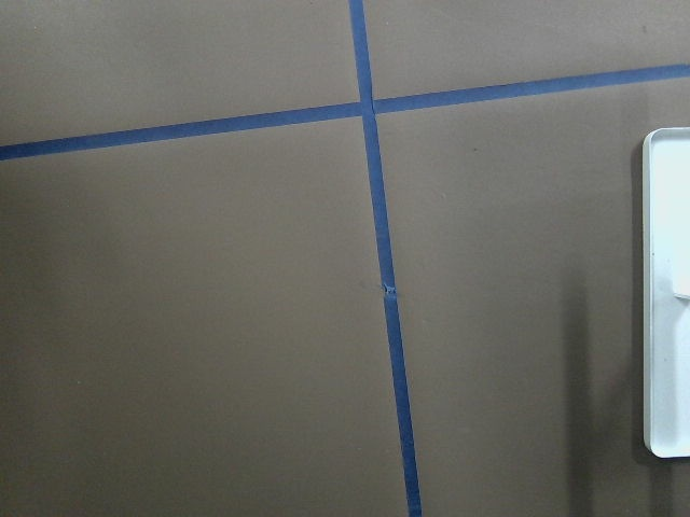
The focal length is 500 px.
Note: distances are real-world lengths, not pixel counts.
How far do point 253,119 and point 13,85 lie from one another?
0.174m

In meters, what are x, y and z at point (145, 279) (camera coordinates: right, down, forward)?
(-0.147, 0.013, 0.367)

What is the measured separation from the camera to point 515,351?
1.219ft

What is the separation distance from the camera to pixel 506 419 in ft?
1.228

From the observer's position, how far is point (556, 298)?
369 millimetres

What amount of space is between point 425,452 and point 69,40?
1.302ft

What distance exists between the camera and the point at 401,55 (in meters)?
0.359

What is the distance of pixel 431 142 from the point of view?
1.189 feet

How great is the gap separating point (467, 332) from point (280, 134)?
19.9cm

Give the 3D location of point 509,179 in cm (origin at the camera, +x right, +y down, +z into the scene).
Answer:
(11.9, -6.0, 36.4)

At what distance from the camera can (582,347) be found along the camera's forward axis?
371 millimetres

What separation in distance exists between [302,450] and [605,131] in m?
0.323

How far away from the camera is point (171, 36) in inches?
14.05

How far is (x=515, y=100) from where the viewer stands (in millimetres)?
361

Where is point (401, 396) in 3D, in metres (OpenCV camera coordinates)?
(0.042, 0.101, 0.373)

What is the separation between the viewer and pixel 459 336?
37.1cm

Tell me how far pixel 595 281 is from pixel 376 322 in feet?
0.537

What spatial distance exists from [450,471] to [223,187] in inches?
10.61
